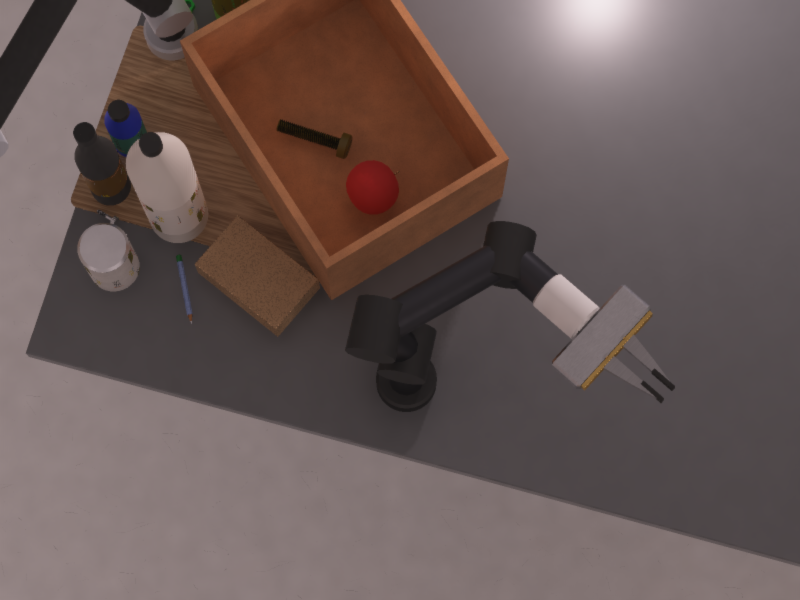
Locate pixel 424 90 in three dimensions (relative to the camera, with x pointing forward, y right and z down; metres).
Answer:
(2.633, 0.037, -0.315)

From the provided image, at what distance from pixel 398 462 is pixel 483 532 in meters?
0.21

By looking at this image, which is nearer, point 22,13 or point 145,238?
point 145,238

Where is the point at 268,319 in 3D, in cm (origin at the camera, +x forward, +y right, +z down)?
(251.5, -18.9, 2.8)

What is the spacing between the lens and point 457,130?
8.474 feet

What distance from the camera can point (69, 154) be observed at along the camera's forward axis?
11.718 feet

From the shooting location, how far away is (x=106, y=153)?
96.82 inches

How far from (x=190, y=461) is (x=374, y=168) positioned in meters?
1.07

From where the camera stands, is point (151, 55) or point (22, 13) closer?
point (151, 55)

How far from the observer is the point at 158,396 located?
11.289ft

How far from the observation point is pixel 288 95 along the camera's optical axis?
2653 millimetres

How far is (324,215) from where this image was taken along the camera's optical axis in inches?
102.50

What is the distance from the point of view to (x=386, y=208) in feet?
8.40

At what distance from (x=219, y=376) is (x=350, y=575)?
921mm

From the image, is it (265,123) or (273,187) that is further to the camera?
(265,123)

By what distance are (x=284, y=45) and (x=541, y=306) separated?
2.161 ft

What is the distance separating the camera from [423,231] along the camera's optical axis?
2.53 meters
